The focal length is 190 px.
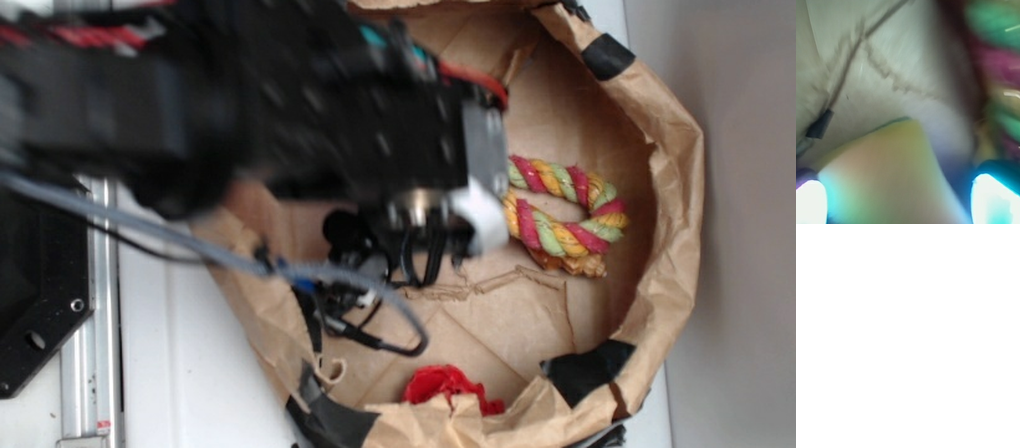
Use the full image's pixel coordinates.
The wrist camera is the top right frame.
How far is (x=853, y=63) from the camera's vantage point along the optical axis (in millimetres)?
81

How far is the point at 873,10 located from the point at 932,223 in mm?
102

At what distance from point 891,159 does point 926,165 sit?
0.016 meters

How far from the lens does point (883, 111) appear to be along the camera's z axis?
0.279 feet

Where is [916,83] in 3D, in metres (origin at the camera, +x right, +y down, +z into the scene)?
(0.004, -0.013, 0.086)

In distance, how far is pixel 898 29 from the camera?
0.275 feet

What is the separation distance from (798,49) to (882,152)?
59mm

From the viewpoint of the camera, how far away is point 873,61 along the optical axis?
83mm

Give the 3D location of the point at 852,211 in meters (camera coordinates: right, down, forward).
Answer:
(-0.025, 0.046, 0.083)

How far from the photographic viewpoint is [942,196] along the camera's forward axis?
88 millimetres

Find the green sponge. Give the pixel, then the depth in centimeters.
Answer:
(887, 182), 8.6 centimeters

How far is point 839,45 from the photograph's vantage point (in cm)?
8.0

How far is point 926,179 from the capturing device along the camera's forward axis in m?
0.087

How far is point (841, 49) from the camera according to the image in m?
0.080

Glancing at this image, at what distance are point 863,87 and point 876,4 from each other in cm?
3.8
